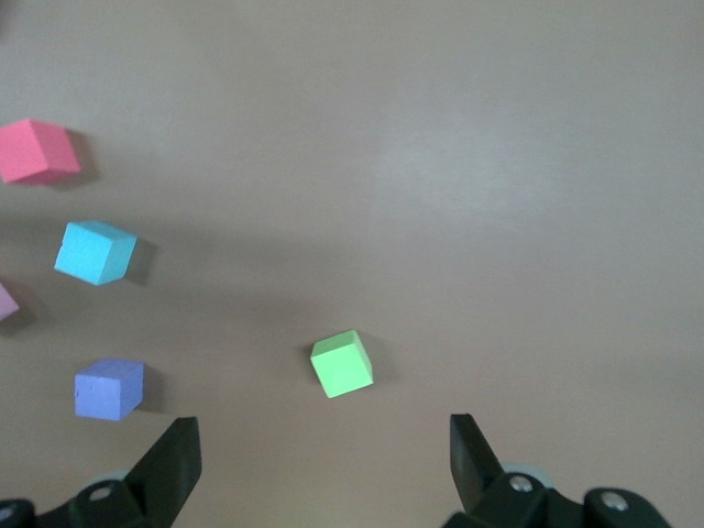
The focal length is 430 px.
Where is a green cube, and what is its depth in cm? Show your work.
Location: (342, 365)
Opposite edges: (331, 337), (351, 391)
Size in the image = sqrt((351 - 331)**2 + (391 - 337)**2) = 58 px
Physical size ~ 7.4 cm
Depth = focal length * physical size / size in the image = 430 * 7.4 / 58 = 54.9 cm
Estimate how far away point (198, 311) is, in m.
0.590
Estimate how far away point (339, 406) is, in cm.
60.7
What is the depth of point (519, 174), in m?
0.546
